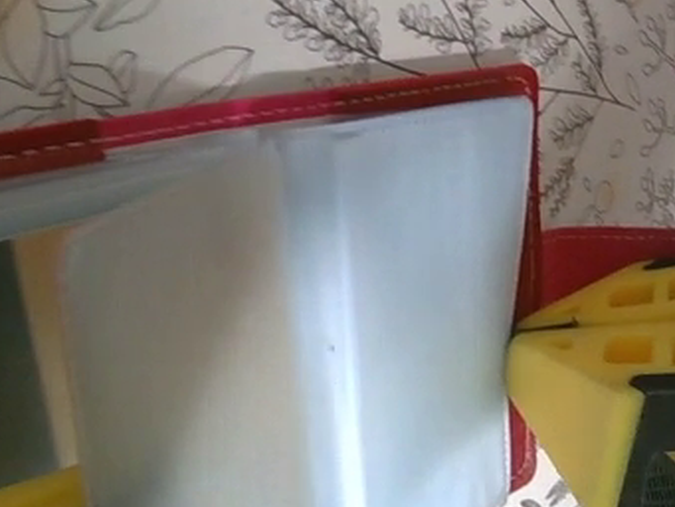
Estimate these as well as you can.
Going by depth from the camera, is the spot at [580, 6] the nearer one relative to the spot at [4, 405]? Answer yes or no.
no
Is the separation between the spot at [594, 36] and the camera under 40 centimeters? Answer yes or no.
yes
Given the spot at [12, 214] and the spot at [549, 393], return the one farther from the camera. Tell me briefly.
That would be the spot at [549, 393].
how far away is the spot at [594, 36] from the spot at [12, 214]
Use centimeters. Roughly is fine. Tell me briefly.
The distance is about 15 centimeters.
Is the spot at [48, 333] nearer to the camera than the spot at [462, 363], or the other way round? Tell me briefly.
The spot at [48, 333] sits closer.
